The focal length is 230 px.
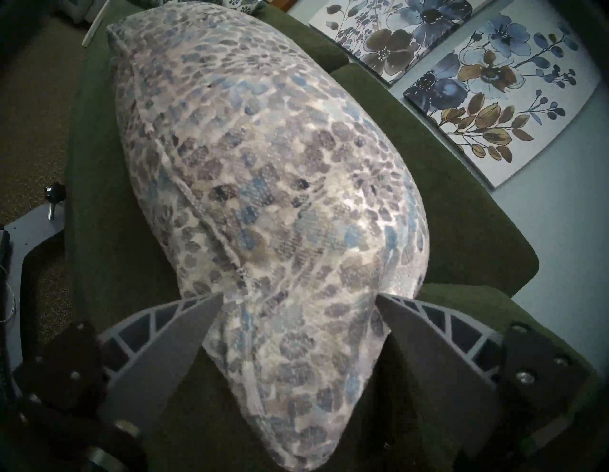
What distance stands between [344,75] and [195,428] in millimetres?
1050

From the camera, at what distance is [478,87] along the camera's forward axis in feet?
2.774

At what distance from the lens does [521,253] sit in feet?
1.809

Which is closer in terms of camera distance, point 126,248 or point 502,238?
point 126,248

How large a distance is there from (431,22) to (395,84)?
1.335 ft

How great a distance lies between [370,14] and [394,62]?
1.311 ft

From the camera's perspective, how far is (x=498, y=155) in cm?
82.0

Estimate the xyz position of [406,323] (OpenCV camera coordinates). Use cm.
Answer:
(4.2, 3.6, 8.8)

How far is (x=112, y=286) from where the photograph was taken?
8.83 inches

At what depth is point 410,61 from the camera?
1005mm

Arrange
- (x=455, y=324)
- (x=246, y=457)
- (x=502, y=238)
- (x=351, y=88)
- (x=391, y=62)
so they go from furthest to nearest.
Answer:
(x=391, y=62) > (x=351, y=88) > (x=502, y=238) > (x=246, y=457) > (x=455, y=324)

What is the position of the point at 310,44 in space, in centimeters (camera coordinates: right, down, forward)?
(4.0, -79.3, 87.2)

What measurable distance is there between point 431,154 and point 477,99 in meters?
0.539

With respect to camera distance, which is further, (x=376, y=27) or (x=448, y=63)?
(x=376, y=27)

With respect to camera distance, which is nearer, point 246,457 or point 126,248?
point 246,457

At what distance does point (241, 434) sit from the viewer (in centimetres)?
16.3

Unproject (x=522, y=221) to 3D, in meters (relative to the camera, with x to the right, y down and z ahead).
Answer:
(0.894, -0.053, 0.790)

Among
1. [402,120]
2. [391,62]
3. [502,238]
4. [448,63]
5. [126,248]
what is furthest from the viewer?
[391,62]

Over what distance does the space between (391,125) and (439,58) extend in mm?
653

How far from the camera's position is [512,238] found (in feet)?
1.842

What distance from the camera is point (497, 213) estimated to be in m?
0.589

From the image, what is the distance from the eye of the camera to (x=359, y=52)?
1150mm

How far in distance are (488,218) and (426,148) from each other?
10.84 inches
